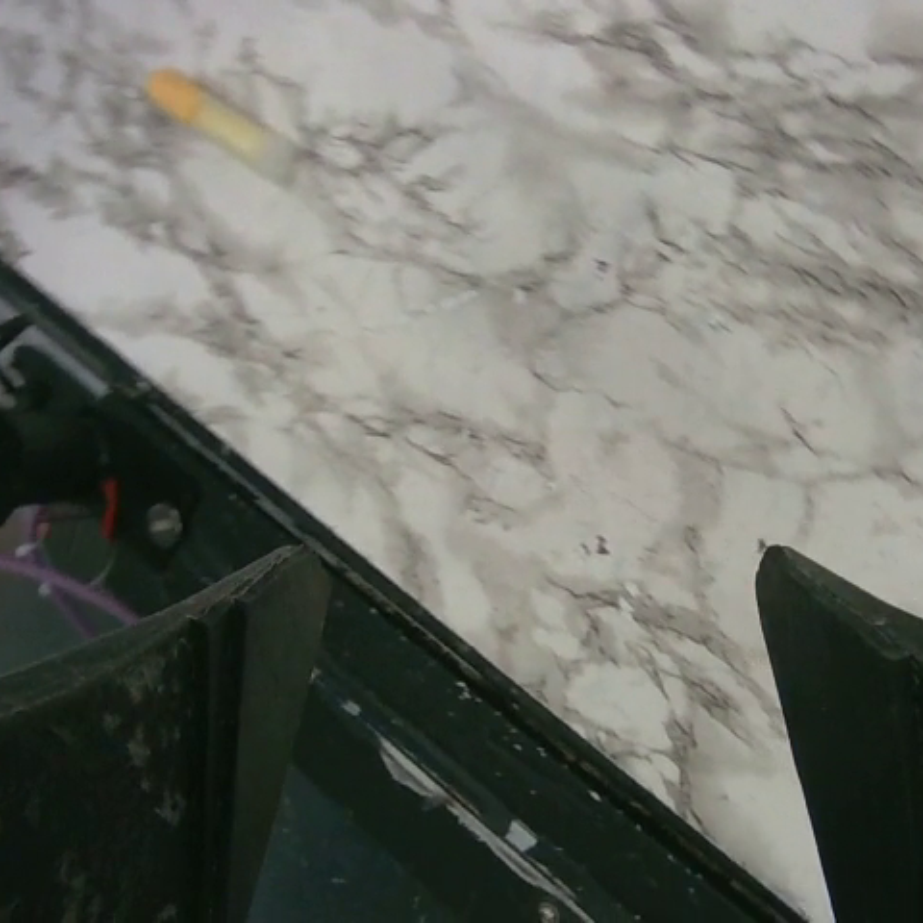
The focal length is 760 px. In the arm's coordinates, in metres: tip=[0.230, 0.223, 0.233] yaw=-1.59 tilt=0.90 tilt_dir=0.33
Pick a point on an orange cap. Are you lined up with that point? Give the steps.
Orange cap: pixel (177, 95)
Where the gripper would land if it went straight down: (746, 489)
Error right in the picture ≈ -0.329 m
Error up in the picture ≈ 0.233 m
Picture right, in the arm's axes = (cos(yaw), sin(yaw)) = (cos(-1.59), sin(-1.59)) = (-0.019, -1.000)
Picture up, in the arm's axes = (-sin(yaw), cos(yaw)) = (1.000, -0.019)
Move = error right × picture right + error up × picture up = -0.329 × (-0.019, -1.000) + 0.233 × (1.000, -0.019) = (0.239, 0.325) m
New position = tip + move = (0.230, 0.223) + (0.239, 0.325) = (0.469, 0.548) m
Length of the move = √(0.239² + 0.325²) = 0.403 m
Lined up (within 0.02 m)? 0.403 ≥ 0.02, so no
